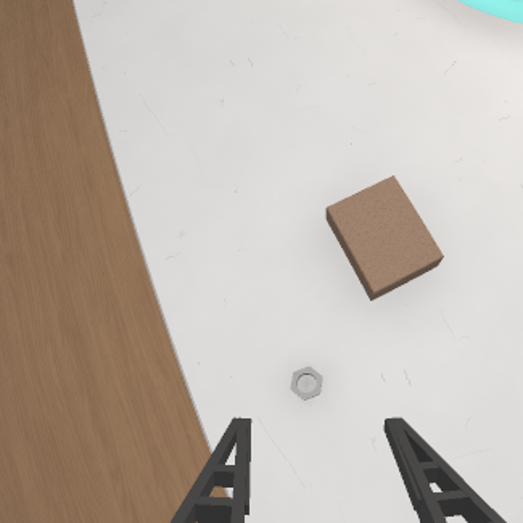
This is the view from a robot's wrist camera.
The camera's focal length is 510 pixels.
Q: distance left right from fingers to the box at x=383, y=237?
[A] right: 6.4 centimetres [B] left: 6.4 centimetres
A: [A] right: 6.4 centimetres
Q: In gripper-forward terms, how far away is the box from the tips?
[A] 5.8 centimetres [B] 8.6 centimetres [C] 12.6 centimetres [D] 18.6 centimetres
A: [D] 18.6 centimetres
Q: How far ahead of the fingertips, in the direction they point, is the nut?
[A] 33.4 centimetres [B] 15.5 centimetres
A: [B] 15.5 centimetres
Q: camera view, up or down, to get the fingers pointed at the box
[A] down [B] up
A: [B] up
